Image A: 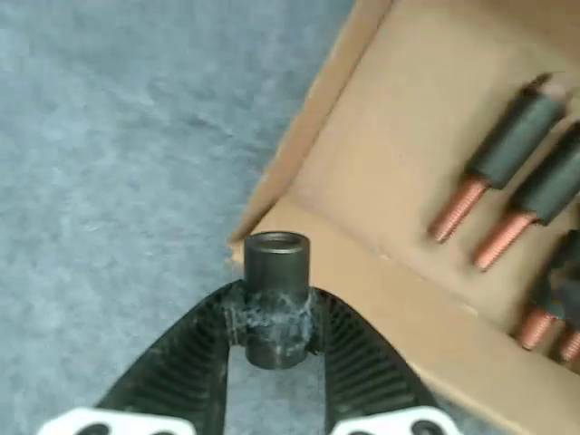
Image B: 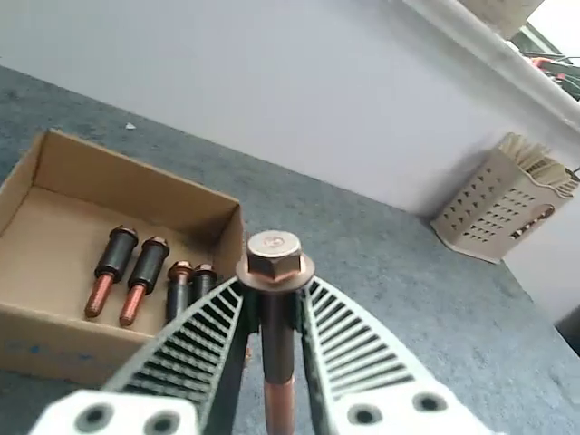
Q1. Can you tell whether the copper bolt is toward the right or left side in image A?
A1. right

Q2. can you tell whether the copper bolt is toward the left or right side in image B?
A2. left

